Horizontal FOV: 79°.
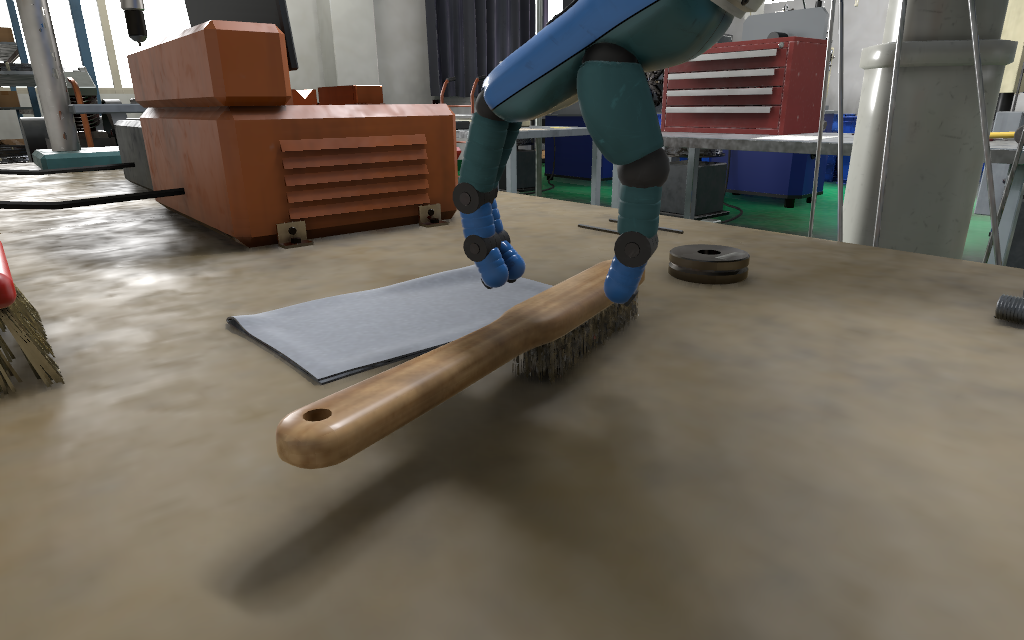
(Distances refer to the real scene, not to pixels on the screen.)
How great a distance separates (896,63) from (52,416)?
890 millimetres

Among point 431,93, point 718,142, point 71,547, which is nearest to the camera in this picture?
point 71,547

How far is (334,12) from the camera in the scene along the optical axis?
23.929 feet

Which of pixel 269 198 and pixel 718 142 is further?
pixel 718 142

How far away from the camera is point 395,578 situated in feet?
0.59

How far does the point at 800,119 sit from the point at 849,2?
30.300 ft

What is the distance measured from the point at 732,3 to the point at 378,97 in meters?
0.52

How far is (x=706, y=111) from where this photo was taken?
268.8cm

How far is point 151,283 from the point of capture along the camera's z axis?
488mm

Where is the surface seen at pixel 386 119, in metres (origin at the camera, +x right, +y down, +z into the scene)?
(-0.131, -0.209, 0.654)

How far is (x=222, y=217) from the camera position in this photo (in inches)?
24.18

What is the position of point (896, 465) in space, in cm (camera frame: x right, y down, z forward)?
(14.3, 5.4, 23.3)

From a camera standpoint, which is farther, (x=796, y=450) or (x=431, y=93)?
(x=431, y=93)

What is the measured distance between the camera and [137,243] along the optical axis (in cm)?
63.4

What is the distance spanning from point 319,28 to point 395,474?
847.9cm

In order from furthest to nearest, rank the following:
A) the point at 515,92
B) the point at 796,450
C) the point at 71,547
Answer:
the point at 515,92 > the point at 796,450 > the point at 71,547

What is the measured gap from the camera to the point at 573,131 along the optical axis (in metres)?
3.36

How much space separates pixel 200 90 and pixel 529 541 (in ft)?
1.83

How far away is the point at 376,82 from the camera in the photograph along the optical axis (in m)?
7.82

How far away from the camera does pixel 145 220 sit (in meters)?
0.77

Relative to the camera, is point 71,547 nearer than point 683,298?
Yes

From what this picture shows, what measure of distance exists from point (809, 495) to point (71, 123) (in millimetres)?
1696

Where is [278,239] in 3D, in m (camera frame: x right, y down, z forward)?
(-0.227, -0.078, 0.610)
